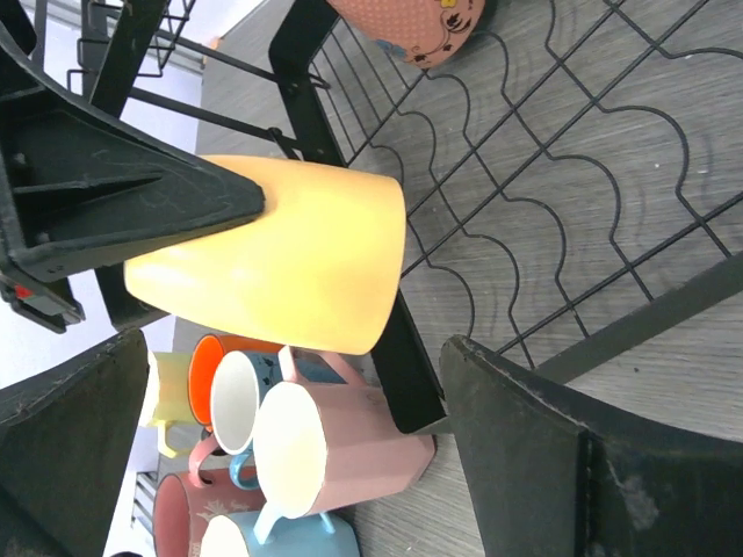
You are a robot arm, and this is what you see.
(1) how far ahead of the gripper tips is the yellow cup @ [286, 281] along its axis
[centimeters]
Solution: 3.5 cm.
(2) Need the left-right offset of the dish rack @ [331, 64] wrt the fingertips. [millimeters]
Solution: Right by 33 mm.
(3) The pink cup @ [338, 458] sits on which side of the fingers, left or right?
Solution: Right.
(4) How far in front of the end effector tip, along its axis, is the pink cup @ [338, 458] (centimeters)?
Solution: 2.9 cm.
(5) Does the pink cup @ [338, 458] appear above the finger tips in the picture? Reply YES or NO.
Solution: NO.
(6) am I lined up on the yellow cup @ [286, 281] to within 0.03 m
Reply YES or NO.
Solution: YES.
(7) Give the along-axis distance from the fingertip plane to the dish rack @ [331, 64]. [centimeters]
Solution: 40.6 cm.
